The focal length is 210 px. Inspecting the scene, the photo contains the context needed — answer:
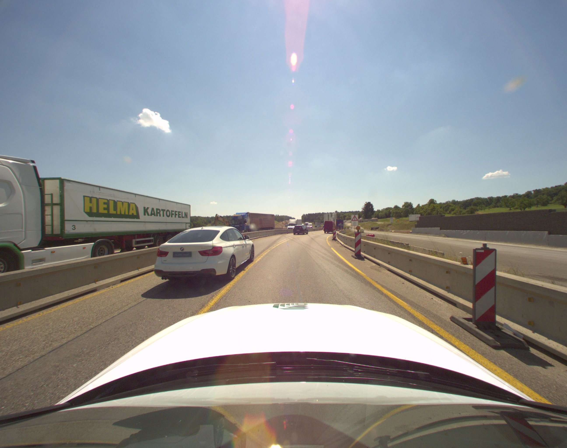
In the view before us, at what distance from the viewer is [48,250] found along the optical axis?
7.66 m

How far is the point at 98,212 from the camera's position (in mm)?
9803

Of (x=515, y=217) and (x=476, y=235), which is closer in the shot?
(x=515, y=217)

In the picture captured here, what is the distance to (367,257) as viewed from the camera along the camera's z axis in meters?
9.66

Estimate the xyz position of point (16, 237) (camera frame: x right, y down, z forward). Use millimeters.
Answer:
(-8628, 459, 6769)

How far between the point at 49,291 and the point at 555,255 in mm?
32491

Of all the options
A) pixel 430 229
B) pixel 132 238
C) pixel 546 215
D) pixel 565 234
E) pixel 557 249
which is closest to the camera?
pixel 132 238

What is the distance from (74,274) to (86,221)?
6069 mm

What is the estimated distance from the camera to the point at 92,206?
9.52 meters

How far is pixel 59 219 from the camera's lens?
803cm

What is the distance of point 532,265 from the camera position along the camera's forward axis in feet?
46.6

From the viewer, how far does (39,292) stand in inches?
160

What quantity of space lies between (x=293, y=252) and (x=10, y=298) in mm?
9814

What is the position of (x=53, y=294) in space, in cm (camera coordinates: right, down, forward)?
(-476, 145, 432)

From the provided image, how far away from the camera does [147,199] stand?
13308 millimetres

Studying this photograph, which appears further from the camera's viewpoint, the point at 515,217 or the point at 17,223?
the point at 515,217

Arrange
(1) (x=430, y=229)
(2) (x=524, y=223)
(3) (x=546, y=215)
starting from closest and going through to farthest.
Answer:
(3) (x=546, y=215)
(2) (x=524, y=223)
(1) (x=430, y=229)

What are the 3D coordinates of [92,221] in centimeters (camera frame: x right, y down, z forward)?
(-874, -5, 951)

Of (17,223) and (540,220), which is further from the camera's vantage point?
(540,220)

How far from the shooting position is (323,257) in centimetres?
998

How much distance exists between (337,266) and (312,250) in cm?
513

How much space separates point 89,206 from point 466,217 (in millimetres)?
55216

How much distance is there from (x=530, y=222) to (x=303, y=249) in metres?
38.8
